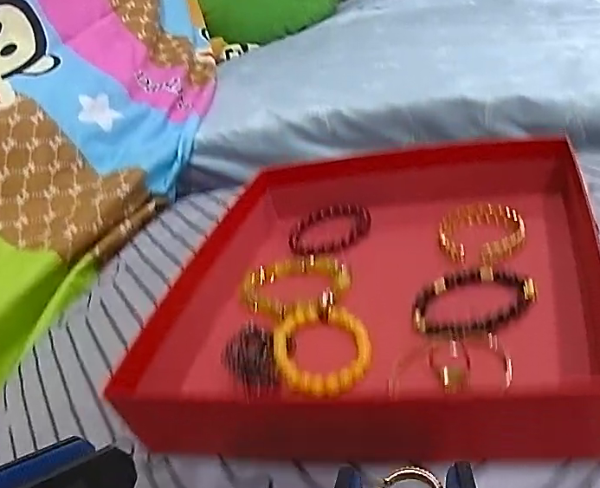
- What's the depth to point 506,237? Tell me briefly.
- Point 506,237 lies at roughly 34 centimetres from the camera.
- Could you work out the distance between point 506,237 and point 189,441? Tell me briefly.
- From point 506,237 to point 189,441 it is 24 centimetres.
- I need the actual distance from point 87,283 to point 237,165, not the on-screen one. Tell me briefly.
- Taking depth into account, point 87,283 and point 237,165 are 22 centimetres apart.
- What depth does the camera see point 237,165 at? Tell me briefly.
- The range from the camera to point 237,165 is 63 centimetres.
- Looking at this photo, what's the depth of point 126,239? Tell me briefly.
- Point 126,239 appears at a camera distance of 57 centimetres.
